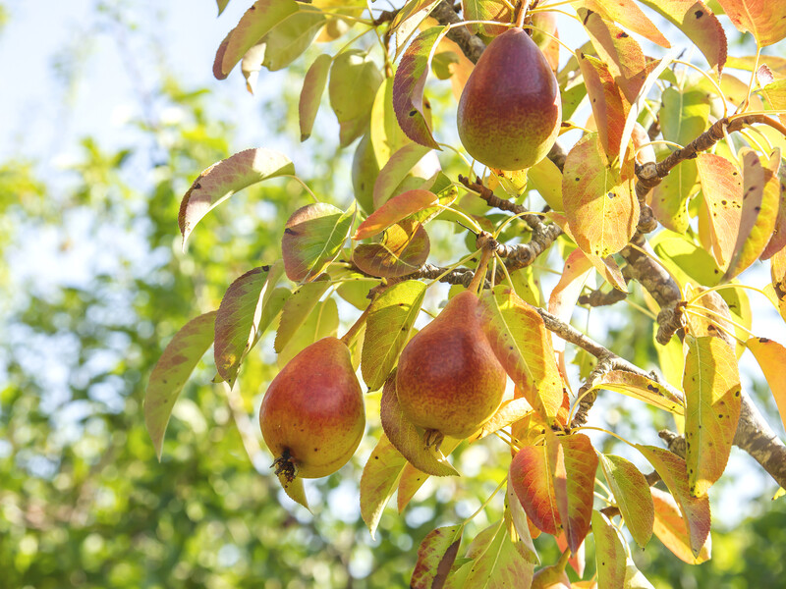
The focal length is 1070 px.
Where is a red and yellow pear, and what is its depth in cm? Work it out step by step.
Pixel: (451, 373)
Edges: (443, 434), (461, 293)
Size in the image = √((461 - 443)² + (434 - 293)²) = 142 px
True size ≈ 7.5 cm
Depth = focal length · true size / size in the image = 1070 · 7.5 / 142 = 56.5 cm
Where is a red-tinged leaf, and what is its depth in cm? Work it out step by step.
Pixel: (174, 374)
Edges: (156, 455), (205, 313)
Size in the image = √((205 - 156)² + (455 - 313)²) = 150 px
True size ≈ 10.1 cm
Depth = focal length · true size / size in the image = 1070 · 10.1 / 150 = 72.0 cm
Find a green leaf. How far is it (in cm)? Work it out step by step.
Pixel: (708, 408)
Edges: (702, 495), (712, 338)
Size in the image = √((712 - 702)² + (495 - 338)²) = 157 px
True size ≈ 9.0 cm
Depth = focal length · true size / size in the image = 1070 · 9.0 / 157 = 61.3 cm
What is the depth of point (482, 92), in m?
0.585
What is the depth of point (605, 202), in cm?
60.3
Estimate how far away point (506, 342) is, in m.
0.563
